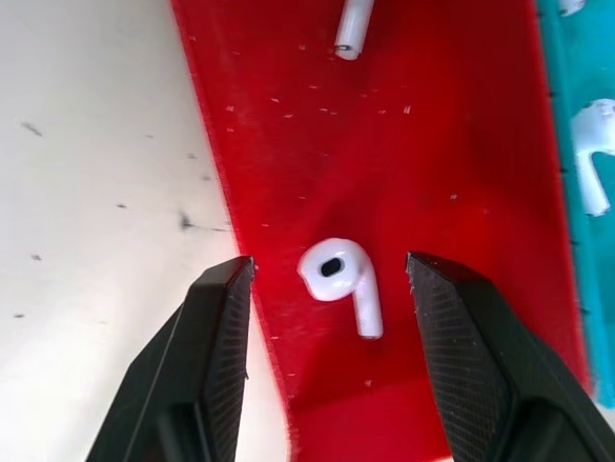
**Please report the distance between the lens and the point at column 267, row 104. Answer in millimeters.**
132 mm

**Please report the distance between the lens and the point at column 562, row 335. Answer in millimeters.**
108 mm

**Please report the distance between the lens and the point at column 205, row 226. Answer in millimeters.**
144 mm

